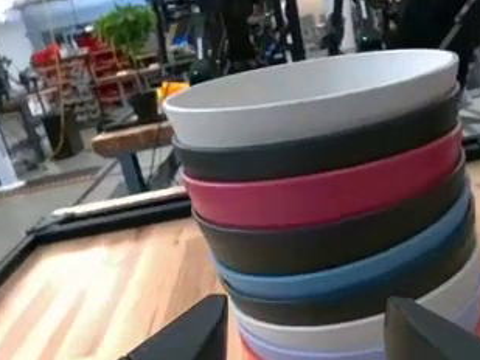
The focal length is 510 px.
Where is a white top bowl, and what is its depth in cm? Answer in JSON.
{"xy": [253, 118], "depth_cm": 20.2}
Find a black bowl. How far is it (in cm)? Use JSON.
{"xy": [347, 149], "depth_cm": 20.4}
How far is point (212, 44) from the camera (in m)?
0.60
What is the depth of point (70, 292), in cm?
59.6
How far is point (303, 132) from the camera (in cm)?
20.1
